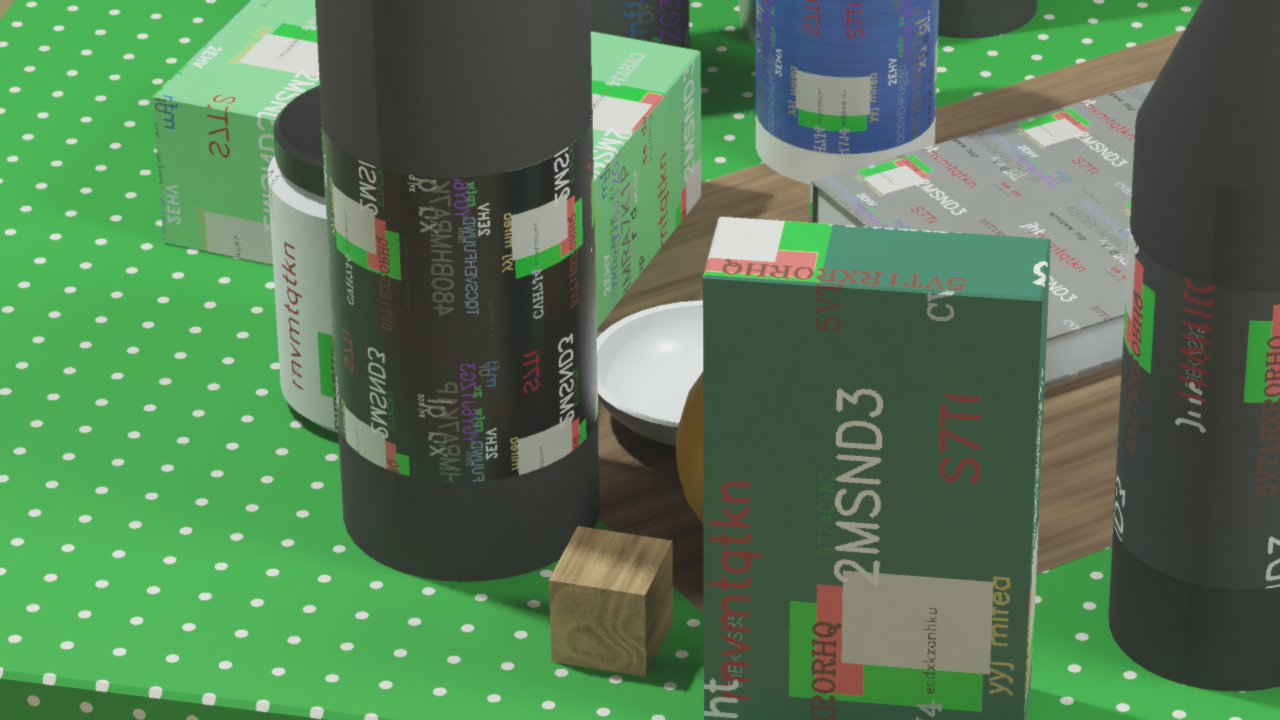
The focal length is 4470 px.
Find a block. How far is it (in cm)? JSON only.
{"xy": [611, 601], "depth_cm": 143.4}
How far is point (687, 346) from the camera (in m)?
1.601
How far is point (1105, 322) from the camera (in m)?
1.595
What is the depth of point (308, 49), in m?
1.680
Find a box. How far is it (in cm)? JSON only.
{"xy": [871, 471], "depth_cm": 136.1}
